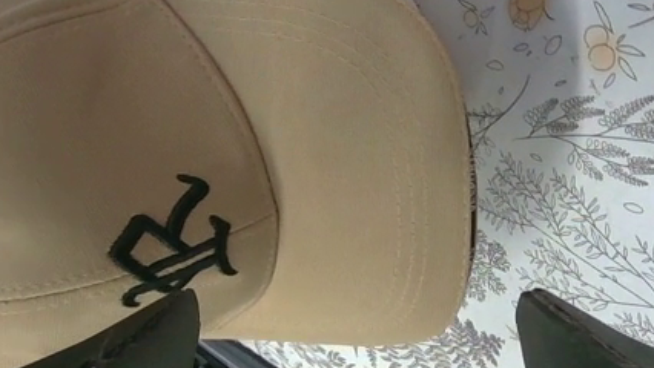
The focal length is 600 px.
How far away from the fingertips is the tan hat (mm)? Answer: 105 mm
